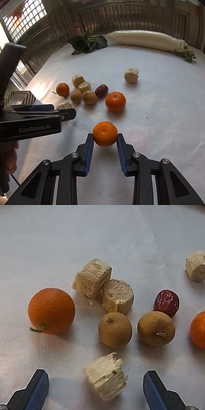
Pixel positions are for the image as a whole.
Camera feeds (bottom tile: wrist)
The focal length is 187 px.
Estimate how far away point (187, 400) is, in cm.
12.9
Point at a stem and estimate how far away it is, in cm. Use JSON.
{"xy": [42, 328], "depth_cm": 11.7}
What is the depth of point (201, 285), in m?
0.175
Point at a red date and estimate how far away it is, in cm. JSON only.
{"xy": [166, 302], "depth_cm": 14.2}
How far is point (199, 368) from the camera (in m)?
0.140
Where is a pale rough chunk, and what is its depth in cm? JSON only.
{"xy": [105, 380], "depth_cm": 10.4}
